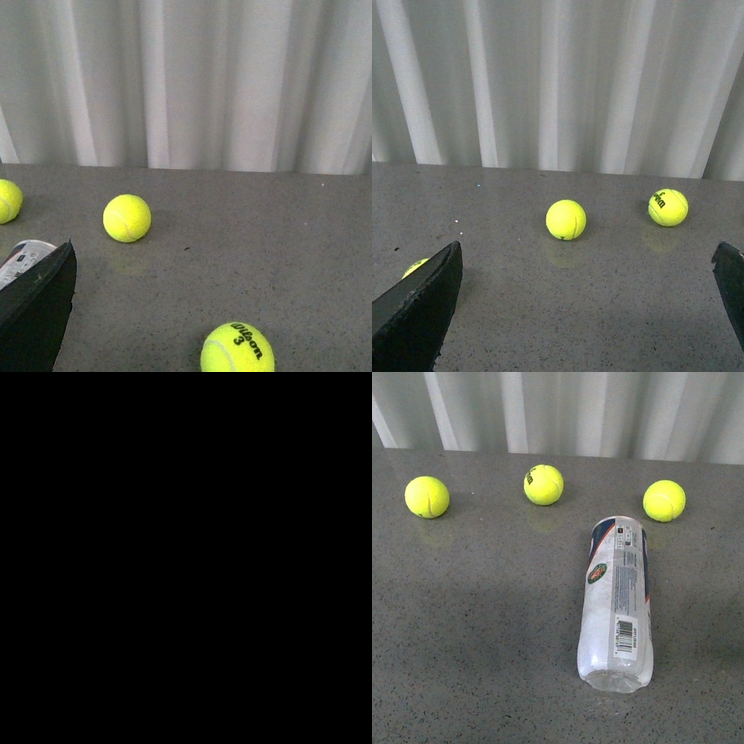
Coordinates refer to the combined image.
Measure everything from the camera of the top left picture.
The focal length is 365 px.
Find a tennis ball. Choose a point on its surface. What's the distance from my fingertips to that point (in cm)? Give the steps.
Where the fingertips would meet: at (220, 256), depth ≈ 10.0 cm
Tennis ball: at (237, 357), depth ≈ 31.3 cm
Forward = object depth - fingertip depth = 31.3 - 10.0 = 21.3 cm
Right of the fingertips ≈ 3.1 cm
Down from the fingertips ≈ 13.5 cm
Straight-line distance = √(forward² + right² + down²) = √(21.3² + 3.1² + 13.5²) = 25.4 cm
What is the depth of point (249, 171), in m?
0.709
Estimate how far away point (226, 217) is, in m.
0.578
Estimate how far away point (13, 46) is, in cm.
60.9
